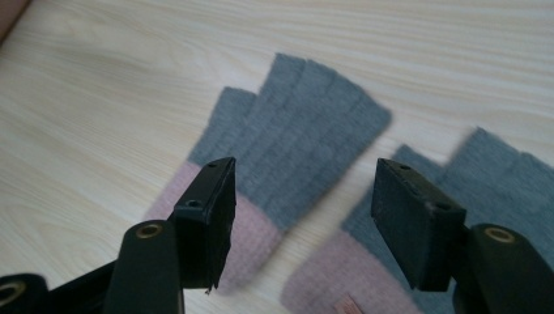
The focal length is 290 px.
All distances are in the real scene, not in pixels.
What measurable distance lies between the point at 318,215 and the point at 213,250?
113mm

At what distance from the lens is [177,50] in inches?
9.78

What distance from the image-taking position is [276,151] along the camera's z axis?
18.5 cm

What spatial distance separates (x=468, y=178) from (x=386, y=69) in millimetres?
87

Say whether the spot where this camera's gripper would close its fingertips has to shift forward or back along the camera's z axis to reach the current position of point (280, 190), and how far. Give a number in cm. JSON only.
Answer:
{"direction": "forward", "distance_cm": 6.3}

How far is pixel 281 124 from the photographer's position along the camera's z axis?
0.627ft

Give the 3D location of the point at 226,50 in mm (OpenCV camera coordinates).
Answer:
(-41, -88, 235)

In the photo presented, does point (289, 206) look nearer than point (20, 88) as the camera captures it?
Yes

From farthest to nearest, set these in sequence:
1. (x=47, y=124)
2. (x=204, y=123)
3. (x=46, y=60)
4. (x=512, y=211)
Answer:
1. (x=46, y=60)
2. (x=47, y=124)
3. (x=204, y=123)
4. (x=512, y=211)

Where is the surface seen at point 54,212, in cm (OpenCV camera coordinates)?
(-18.1, 4.5, 22.9)

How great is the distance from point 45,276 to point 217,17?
24.8 cm

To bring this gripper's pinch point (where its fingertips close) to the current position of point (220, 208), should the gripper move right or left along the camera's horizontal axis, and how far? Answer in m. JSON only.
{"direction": "left", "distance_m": 0.025}

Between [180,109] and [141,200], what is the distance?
7.7cm

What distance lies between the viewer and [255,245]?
16.6cm

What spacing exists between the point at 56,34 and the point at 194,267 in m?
0.345

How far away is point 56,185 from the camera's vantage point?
0.237 metres

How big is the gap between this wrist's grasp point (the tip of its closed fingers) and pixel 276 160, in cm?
7.1

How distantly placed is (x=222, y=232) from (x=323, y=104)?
0.427 feet

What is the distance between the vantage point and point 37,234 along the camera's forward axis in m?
0.226

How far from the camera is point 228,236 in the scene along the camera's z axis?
90mm

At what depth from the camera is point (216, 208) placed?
0.250 ft

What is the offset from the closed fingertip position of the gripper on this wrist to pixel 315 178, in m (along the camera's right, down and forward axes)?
(0.015, 0.007, 0.061)

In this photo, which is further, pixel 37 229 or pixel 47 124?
pixel 47 124

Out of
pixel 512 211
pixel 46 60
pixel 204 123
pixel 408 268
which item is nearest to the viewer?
pixel 408 268

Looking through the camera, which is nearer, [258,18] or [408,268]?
[408,268]

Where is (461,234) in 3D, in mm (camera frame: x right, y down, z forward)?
(45, 19, 68)

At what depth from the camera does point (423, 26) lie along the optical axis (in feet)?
0.649
